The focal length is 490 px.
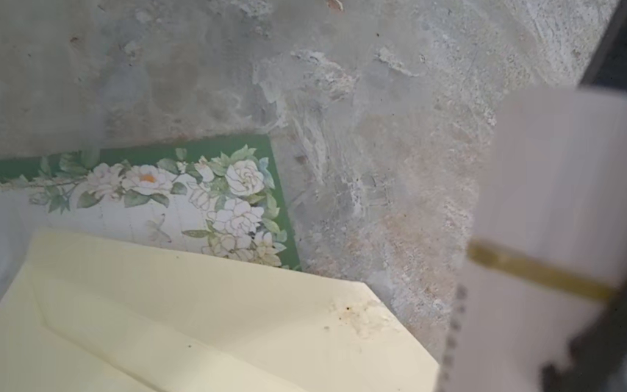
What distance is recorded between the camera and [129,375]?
205 millimetres

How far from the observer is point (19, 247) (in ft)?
0.723

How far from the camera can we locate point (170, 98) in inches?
10.22

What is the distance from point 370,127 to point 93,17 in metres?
0.128

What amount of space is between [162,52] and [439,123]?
0.140m

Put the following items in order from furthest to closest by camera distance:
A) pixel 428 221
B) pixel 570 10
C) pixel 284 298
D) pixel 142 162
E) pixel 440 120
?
pixel 570 10
pixel 440 120
pixel 428 221
pixel 142 162
pixel 284 298

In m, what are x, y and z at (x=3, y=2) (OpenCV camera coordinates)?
(-0.122, -0.070, 0.260)

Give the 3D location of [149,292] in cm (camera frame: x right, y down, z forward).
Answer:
(-6.1, 3.6, 20.7)

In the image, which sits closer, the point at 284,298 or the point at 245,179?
the point at 284,298

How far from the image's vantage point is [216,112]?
262 mm

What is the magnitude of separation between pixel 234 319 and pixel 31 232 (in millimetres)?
82

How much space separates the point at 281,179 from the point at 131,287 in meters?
0.083

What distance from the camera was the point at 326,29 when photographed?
0.289m

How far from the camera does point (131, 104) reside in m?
0.255

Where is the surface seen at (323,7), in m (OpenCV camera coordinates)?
(0.009, -0.091, 0.293)

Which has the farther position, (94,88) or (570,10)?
(570,10)

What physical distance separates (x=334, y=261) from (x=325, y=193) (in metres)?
0.033

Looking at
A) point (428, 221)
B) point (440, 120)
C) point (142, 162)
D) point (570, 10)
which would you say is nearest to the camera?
point (142, 162)

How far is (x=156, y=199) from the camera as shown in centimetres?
23.4

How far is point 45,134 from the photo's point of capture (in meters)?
0.244

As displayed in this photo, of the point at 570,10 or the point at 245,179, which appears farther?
the point at 570,10

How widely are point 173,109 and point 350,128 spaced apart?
0.270ft

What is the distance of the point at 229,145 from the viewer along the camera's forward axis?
246 mm
